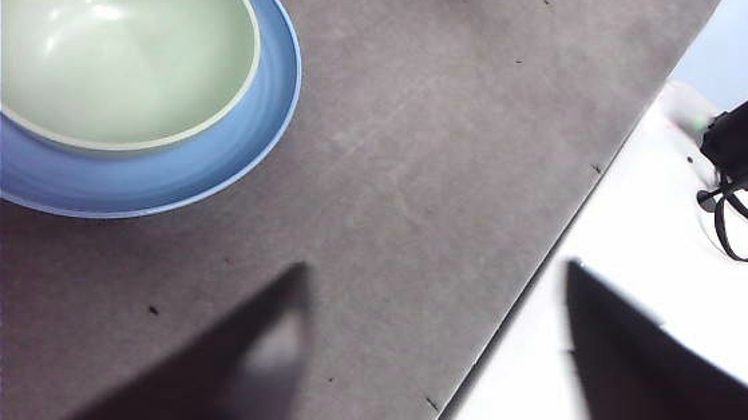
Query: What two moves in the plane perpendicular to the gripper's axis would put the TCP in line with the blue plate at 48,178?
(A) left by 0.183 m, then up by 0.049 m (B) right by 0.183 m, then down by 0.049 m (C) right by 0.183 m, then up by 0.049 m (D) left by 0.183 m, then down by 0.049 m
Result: D
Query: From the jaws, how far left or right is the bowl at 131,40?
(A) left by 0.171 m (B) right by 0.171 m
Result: A
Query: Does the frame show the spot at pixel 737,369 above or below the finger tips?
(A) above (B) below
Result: B
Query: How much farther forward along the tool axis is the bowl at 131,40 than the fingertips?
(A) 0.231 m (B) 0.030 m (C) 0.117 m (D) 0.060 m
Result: A
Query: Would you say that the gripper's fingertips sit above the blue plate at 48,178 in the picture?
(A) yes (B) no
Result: B
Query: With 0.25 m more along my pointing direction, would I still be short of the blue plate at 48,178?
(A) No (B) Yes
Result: A
